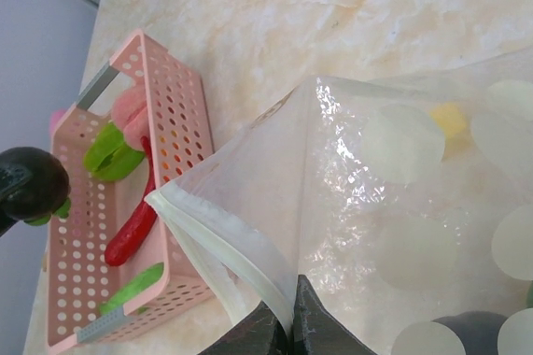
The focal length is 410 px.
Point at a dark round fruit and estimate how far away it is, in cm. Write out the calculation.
Pixel: (39, 196)
Edges: (23, 147), (41, 216)
Apparent span = √((41 − 23)² + (216 − 147)²) = 71 px
Real span ≈ 5.8 cm
Distance from the camera = focal length × real span ÷ apparent span = 410 × 5.8 ÷ 71 = 33.5 cm
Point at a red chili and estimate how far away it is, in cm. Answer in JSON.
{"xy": [125, 243], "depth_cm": 46.8}
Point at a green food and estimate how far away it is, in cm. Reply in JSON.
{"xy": [111, 159], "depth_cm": 50.1}
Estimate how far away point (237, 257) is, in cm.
12.0
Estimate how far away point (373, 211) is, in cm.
27.7
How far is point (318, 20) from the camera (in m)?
0.382
